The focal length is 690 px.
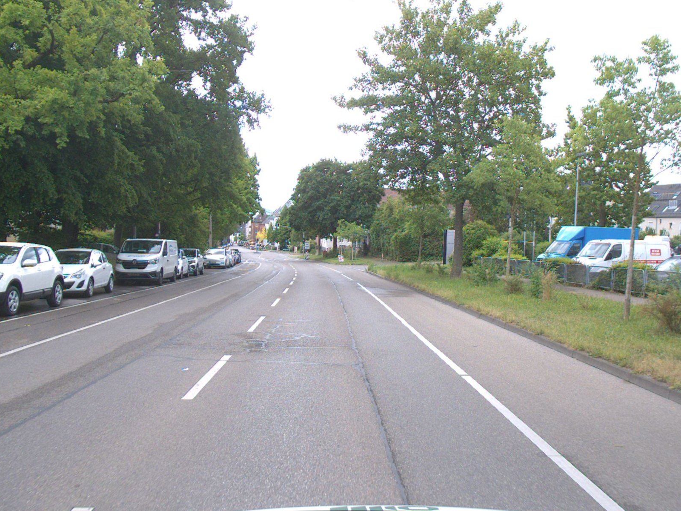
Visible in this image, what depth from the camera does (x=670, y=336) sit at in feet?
35.8

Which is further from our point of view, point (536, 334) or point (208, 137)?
point (208, 137)

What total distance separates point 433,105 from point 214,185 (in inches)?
905

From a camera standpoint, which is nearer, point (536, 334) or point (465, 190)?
point (536, 334)

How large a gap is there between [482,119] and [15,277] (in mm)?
21496

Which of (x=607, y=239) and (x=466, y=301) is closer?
(x=466, y=301)

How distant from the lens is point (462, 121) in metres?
28.4

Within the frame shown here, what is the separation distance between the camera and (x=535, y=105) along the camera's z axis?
28989mm

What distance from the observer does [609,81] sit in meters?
13.2

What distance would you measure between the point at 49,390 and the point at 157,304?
11.9 m

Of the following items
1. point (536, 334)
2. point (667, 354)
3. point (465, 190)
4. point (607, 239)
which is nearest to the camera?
point (667, 354)

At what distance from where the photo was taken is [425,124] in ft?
94.8

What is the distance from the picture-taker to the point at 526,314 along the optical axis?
1524 centimetres

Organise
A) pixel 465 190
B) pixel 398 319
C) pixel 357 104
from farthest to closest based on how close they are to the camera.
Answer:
pixel 357 104 > pixel 465 190 > pixel 398 319

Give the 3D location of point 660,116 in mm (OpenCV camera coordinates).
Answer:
(5803, -2391, 12378)

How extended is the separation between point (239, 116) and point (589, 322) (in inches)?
1272

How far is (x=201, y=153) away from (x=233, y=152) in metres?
1.98

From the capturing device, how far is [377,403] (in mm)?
7126

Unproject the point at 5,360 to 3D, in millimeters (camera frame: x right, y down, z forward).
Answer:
(-4624, 1383, 9552)

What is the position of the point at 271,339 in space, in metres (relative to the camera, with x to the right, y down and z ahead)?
(-1.21, 1.41, 12.17)

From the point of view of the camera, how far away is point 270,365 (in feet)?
30.7

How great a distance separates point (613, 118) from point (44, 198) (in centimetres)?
2090

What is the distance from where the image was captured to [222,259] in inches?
2221
